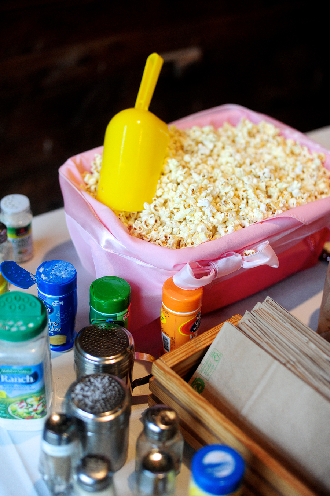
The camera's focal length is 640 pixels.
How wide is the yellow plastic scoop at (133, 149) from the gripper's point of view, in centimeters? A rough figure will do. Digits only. 9
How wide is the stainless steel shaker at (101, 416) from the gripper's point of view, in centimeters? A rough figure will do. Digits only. 6
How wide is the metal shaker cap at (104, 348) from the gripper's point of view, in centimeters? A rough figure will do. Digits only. 7
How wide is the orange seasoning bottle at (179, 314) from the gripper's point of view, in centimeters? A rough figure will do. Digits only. 5
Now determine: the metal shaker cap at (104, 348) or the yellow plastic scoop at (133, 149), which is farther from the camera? yellow plastic scoop
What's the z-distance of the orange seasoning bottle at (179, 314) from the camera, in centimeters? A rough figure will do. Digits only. 81
